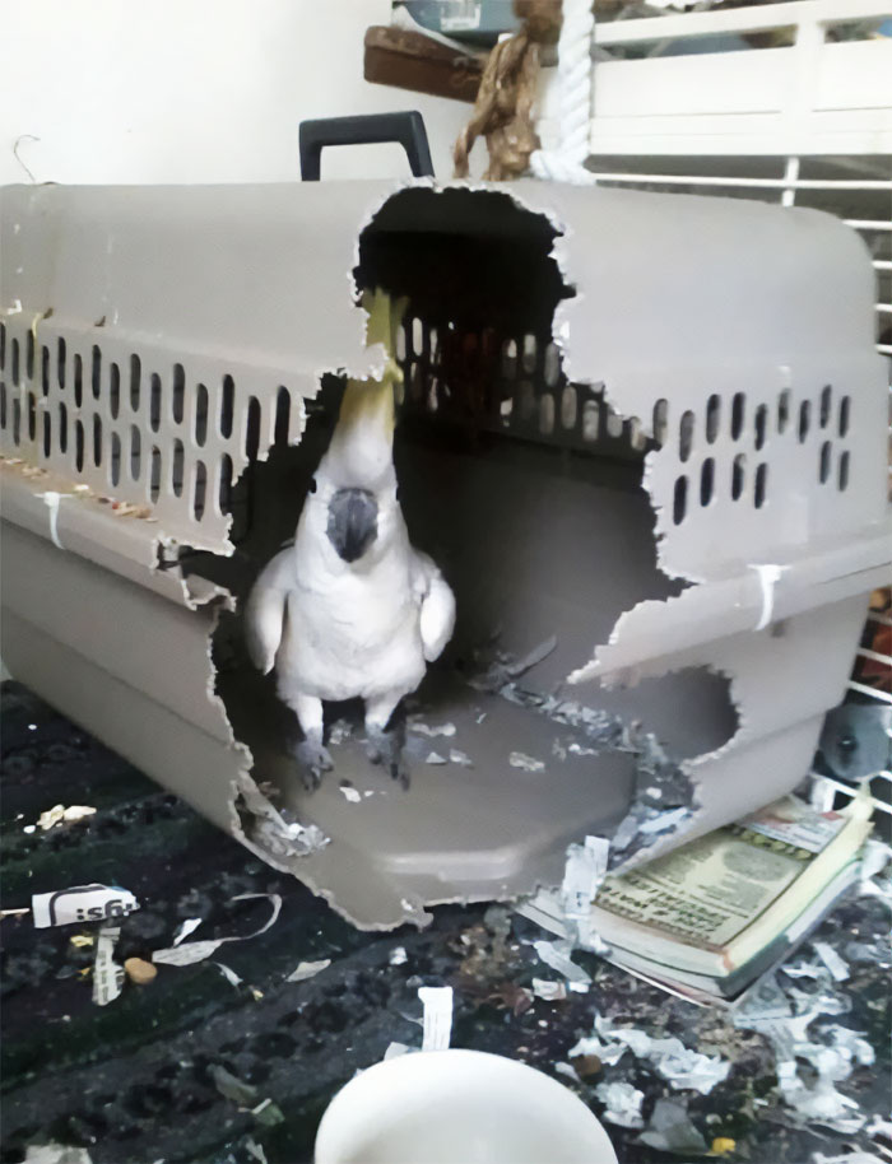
Estimate the real-world distance between the stack of book near [728, 898] and point [207, 510]. Reply in plain English.

About 0.50 m apart.

How far away does the white cockatoo sit from the point where this was shot? Reply in plain English.

It's 1.28 m away.

The stack of book: less than 0.7 m from camera? Yes or no?

no

Estimate how far from the lens the black plastic handle is. Reply in plain English.

I'd say 1.28 m.

Distance of the black plastic handle near [363, 136] relative to the white cockatoo near [353, 577]? Reply in plain English.

Just about 0.35 m.

